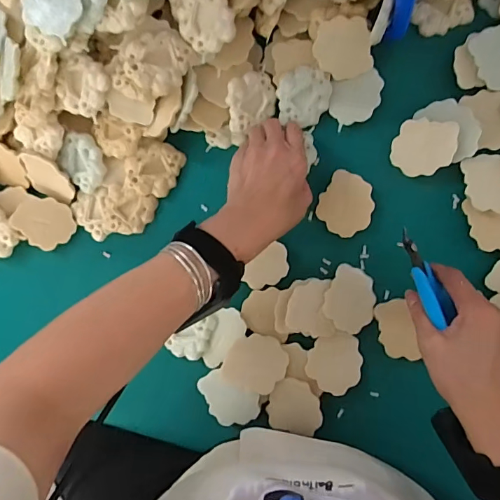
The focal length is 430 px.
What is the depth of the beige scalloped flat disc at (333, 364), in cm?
44.1
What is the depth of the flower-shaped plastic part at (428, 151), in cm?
43.3
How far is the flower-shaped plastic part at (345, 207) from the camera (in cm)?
45.1
